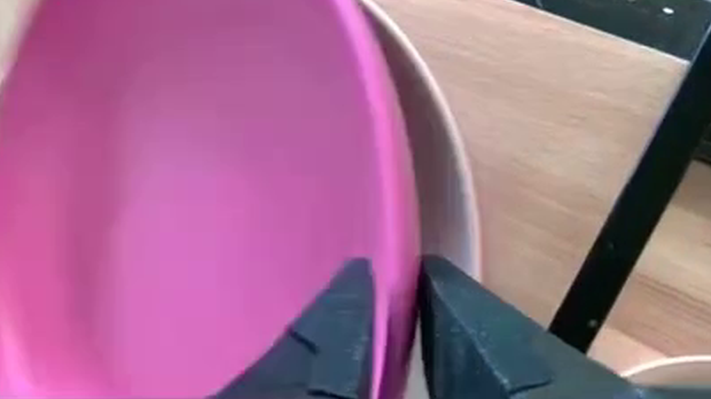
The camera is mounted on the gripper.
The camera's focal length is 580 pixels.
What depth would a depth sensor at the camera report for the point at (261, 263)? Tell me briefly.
146 mm.
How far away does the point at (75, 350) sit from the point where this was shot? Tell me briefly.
Estimated at 184 mm.
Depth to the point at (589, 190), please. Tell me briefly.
Roughly 179 mm from the viewpoint.
